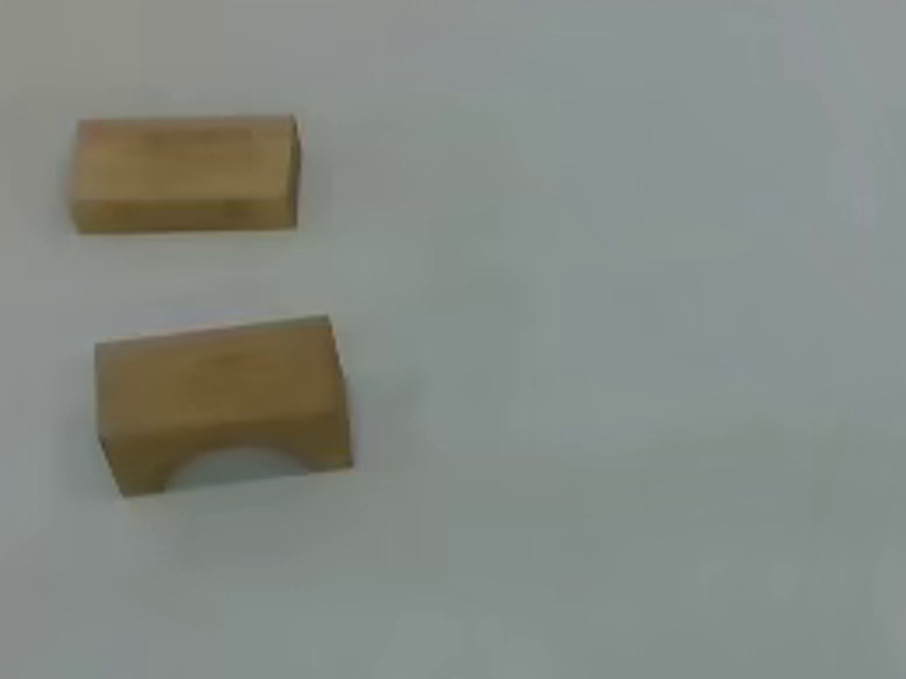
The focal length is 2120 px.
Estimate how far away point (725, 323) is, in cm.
56.3
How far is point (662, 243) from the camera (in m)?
0.576
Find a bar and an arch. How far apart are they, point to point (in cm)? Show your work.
Bar: pixel (183, 173), depth ≈ 57.0 cm
Arch: pixel (225, 400), depth ≈ 52.6 cm
Difference in the image plane ≈ 6.7 cm
Depth difference = 57.0 - 52.6 = 4.4 cm
Straight-line distance = √(difference in the image plane² + depth difference²) = √(6.7² + 4.4²) = 8.0 cm
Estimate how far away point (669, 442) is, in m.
0.546
